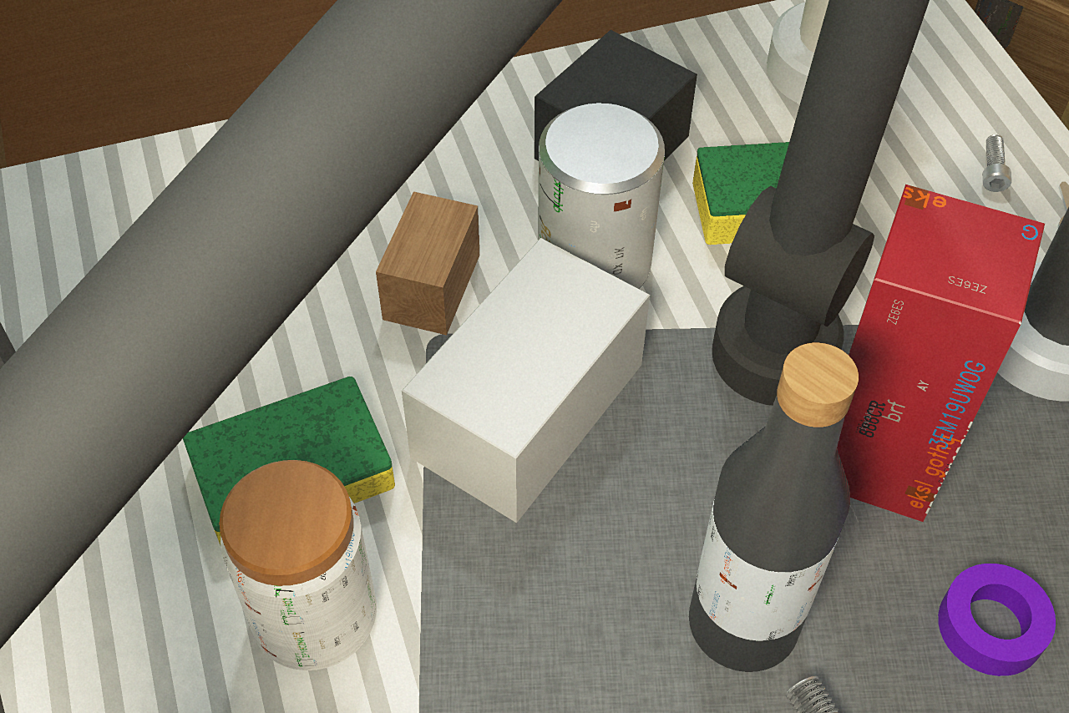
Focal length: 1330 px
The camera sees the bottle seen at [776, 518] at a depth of 58.4 cm.
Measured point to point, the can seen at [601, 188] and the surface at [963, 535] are 28.4 cm apart.
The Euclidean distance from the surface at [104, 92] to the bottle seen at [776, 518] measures 184.3 cm.
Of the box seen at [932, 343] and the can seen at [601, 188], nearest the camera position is the box.
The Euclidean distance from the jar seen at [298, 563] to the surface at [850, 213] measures 33.4 cm.
